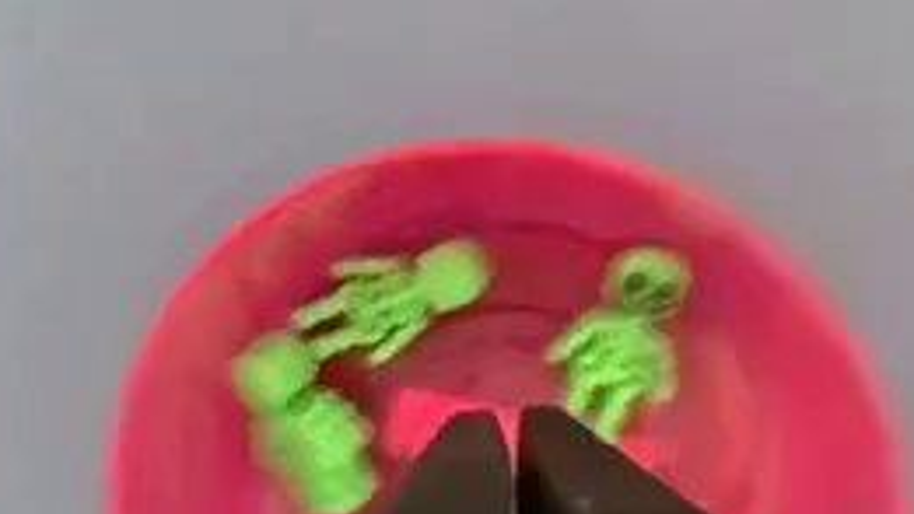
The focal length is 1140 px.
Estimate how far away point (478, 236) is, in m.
0.195
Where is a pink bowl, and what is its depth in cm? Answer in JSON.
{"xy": [817, 484], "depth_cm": 18.1}
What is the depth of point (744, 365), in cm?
19.1
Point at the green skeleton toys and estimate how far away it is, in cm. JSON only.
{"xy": [621, 333], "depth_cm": 18.7}
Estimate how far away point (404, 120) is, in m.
0.203
